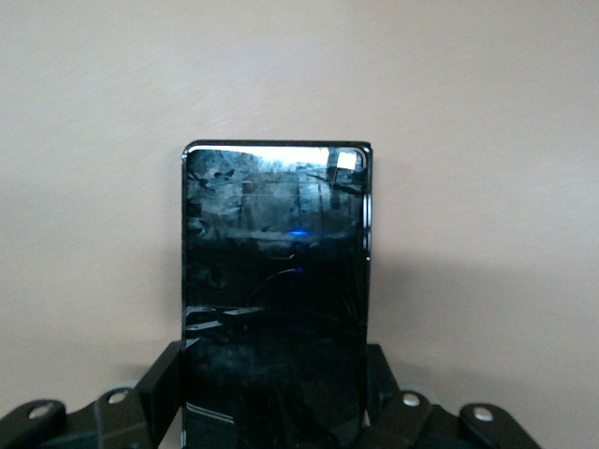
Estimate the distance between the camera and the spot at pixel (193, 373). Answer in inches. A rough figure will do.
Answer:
5
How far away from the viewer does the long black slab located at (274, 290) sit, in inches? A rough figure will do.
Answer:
5
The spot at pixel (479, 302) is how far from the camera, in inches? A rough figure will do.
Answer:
6
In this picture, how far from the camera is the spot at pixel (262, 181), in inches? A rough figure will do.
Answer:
5
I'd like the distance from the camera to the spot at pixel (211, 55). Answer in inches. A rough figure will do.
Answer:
6
